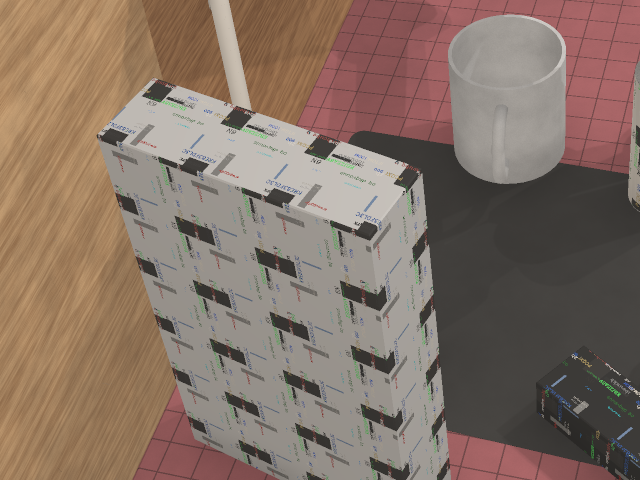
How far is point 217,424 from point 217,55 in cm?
154.3

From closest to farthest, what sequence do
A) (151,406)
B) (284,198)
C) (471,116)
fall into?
(284,198), (471,116), (151,406)

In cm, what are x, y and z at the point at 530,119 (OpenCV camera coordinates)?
(16.3, -9.4, 108.0)

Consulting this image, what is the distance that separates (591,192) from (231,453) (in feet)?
1.189

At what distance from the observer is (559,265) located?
106.3cm

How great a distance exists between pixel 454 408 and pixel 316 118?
0.334m

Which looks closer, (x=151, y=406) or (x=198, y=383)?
(x=198, y=383)

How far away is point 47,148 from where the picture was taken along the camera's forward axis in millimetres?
1357

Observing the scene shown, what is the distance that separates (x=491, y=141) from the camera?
3.604ft

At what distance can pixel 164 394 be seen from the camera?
1731 millimetres

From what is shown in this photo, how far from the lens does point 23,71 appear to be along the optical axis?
4.241 ft

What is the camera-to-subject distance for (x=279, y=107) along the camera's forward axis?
2313 mm

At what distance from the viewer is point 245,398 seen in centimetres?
90.3

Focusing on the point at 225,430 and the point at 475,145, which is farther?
the point at 475,145

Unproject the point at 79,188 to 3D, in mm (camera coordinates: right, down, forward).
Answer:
(-248, -53, 1434)

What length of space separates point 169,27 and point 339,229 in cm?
184.8

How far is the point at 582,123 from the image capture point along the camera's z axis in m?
1.167
